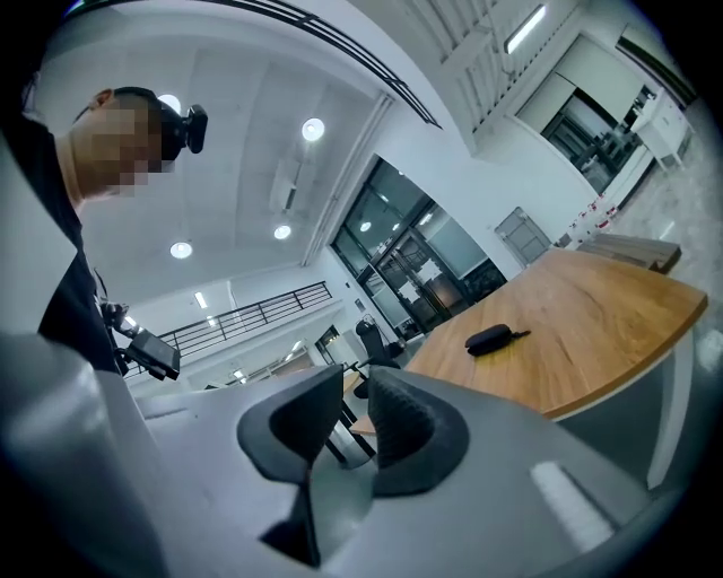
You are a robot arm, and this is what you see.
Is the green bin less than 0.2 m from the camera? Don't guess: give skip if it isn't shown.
skip

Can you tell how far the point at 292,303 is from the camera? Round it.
Approx. 4.8 m.

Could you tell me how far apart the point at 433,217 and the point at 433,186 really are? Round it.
Approx. 0.7 m.

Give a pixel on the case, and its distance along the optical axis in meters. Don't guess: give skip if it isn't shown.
490,338, 0.4 m

